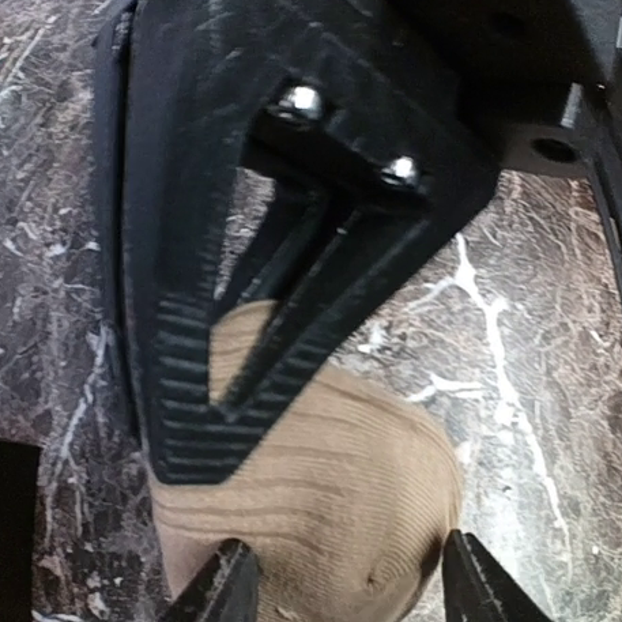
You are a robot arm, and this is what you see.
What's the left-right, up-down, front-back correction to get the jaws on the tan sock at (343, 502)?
Left 0.2 centimetres, up 1.6 centimetres and forward 0.3 centimetres.
